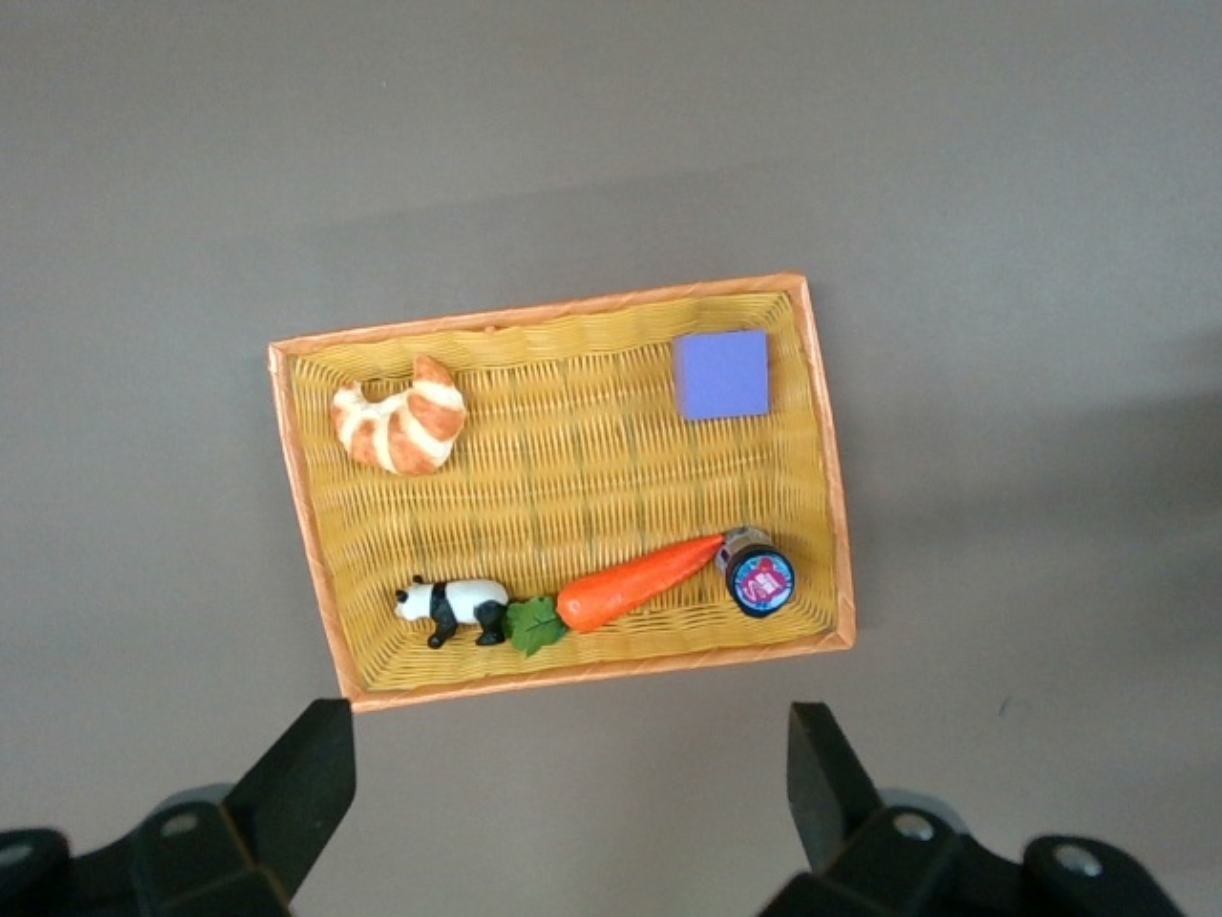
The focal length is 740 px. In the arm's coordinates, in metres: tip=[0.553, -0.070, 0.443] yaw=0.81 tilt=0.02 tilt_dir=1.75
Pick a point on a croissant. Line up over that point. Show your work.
Croissant: at (405, 434)
Going straight down, the gripper lands at: (600, 503)
Error right in the picture ≈ -0.142 m
Error up in the picture ≈ 0.061 m
Picture right, in the arm's axes = (cos(yaw), sin(yaw)) = (cos(0.81), sin(0.81)) = (0.689, 0.724)
Picture up, in the arm's axes = (-sin(yaw), cos(yaw)) = (-0.724, 0.689)
Move = error right × picture right + error up × picture up = -0.142 × (0.689, 0.724) + 0.061 × (-0.724, 0.689) = (-0.142, -0.061) m
Target = tip + move = (0.553, -0.070) + (-0.142, -0.061) = (0.411, -0.131) m
Distance to move = √((-0.142)² + (-0.061)²) = 0.155 m
Lined up already (within 0.02 m)? 0.155 ≥ 0.02, so no
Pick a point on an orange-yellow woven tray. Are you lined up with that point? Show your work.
Orange-yellow woven tray: at (575, 472)
Going straight down, the gripper lands at: (600, 503)
Error right in the picture ≈ -0.019 m
Error up in the picture ≈ 0.026 m
Picture right, in the arm's axes = (cos(yaw), sin(yaw)) = (cos(0.81), sin(0.81)) = (0.689, 0.724)
Picture up, in the arm's axes = (-sin(yaw), cos(yaw)) = (-0.724, 0.689)
Move = error right × picture right + error up × picture up = -0.019 × (0.689, 0.724) + 0.026 × (-0.724, 0.689) = (-0.032, 0.004) m
Target = tip + move = (0.553, -0.070) + (-0.032, 0.004) = (0.521, -0.066) m
Distance to move = √((-0.032)² + 0.004²) = 0.032 m
Lined up (within 0.02 m)? 0.032 ≥ 0.02, so no
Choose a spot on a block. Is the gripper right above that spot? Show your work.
Block: at (718, 367)
Going straight down, the gripper lands at: (600, 503)
Error right in the picture ≈ 0.089 m
Error up in the picture ≈ 0.104 m
Picture right, in the arm's axes = (cos(yaw), sin(yaw)) = (cos(0.81), sin(0.81)) = (0.689, 0.724)
Picture up, in the arm's axes = (-sin(yaw), cos(yaw)) = (-0.724, 0.689)
Move = error right × picture right + error up × picture up = 0.089 × (0.689, 0.724) + 0.104 × (-0.724, 0.689) = (-0.014, 0.136) m
Target = tip + move = (0.553, -0.070) + (-0.014, 0.136) = (0.539, 0.066) m
Distance to move = √((-0.014)² + 0.136²) = 0.137 m
Lined up (within 0.02 m)? 0.137 ≥ 0.02, so no
